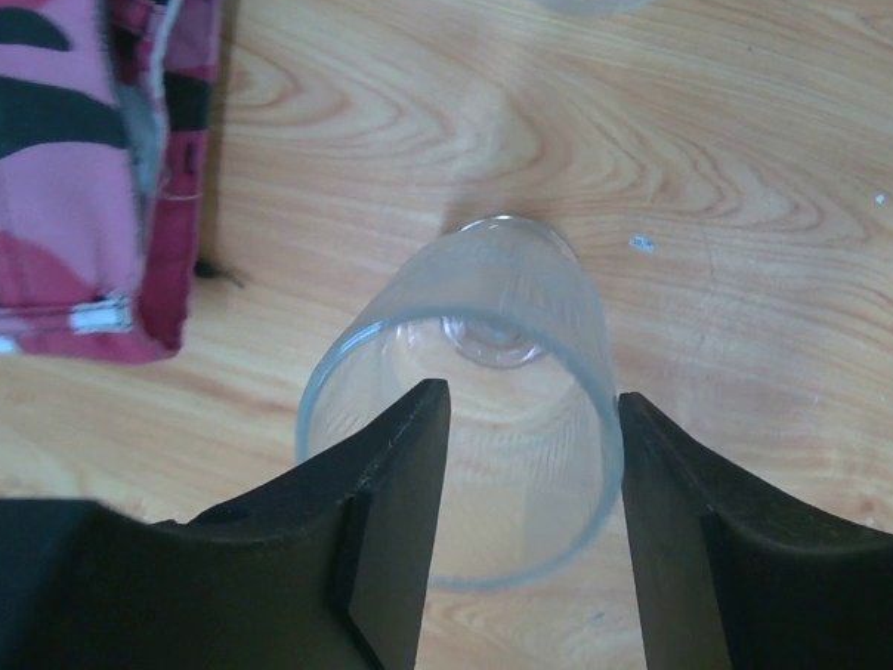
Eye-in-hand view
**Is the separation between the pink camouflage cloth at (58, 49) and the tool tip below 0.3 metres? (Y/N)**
Y

